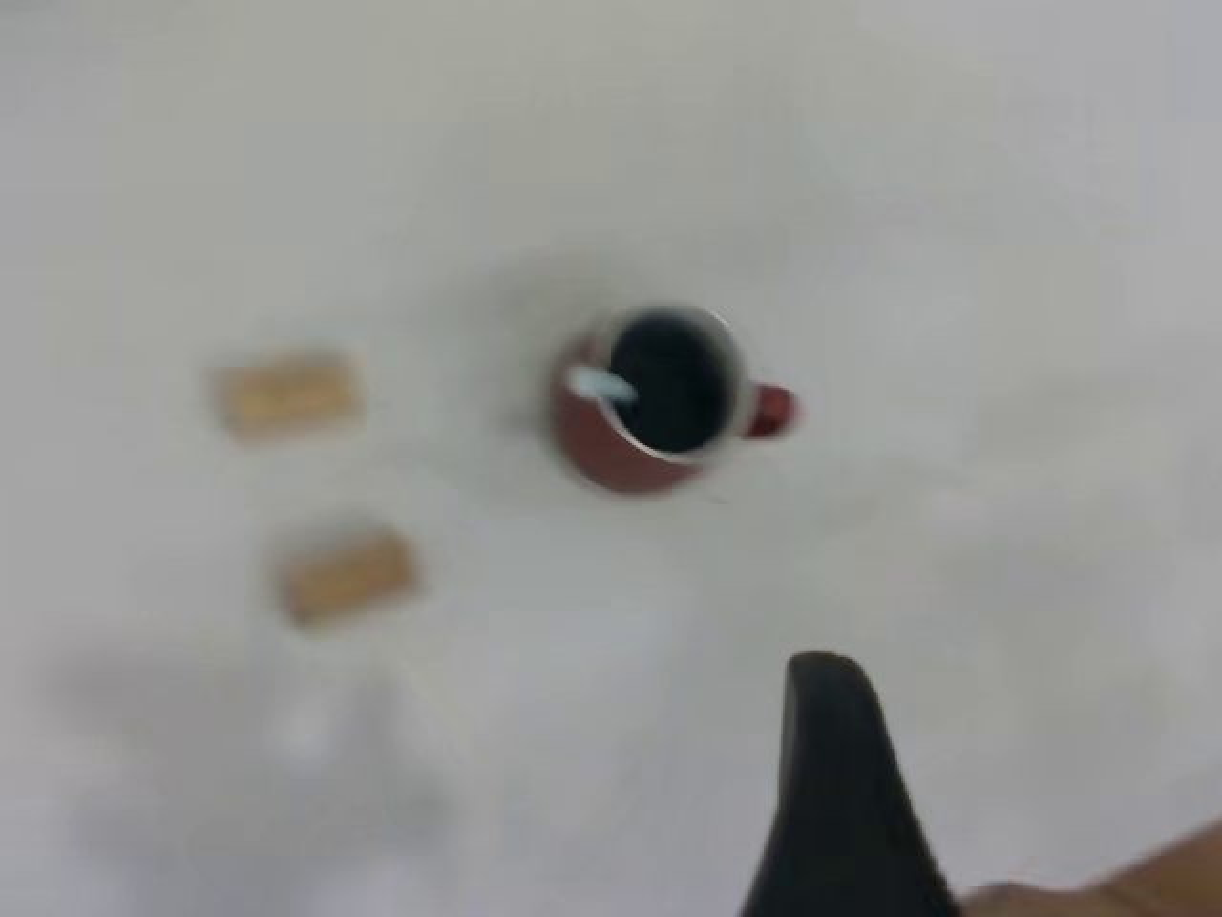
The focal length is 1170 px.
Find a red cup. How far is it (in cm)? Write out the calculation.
Position in the image: (596, 440)
Endpoints: (559, 441), (741, 353)
Size in pixels = √((741 − 559)² + (441 − 353)²) = 202 px
Actual size ≈ 9.9 cm
Depth = focal length × actual size / size in pixels = 1170 × 9.9 / 202 = 57.3 cm
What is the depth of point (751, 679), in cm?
63.1
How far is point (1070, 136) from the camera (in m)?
0.756
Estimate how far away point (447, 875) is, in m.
0.571
